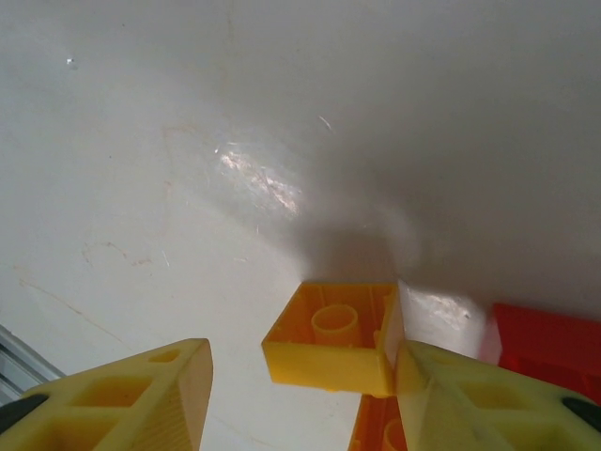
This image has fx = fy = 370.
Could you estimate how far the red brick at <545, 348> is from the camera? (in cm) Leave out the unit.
8.3

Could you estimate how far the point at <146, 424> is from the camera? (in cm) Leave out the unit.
5.8

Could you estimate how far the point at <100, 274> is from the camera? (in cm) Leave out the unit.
15.7

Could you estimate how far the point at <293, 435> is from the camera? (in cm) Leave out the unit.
15.3

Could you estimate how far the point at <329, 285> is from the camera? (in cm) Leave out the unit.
11.6

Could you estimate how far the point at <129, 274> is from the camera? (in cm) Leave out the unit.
15.0

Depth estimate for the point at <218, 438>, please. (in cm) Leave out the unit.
17.3

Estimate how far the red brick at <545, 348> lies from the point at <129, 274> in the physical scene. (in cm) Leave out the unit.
14.3

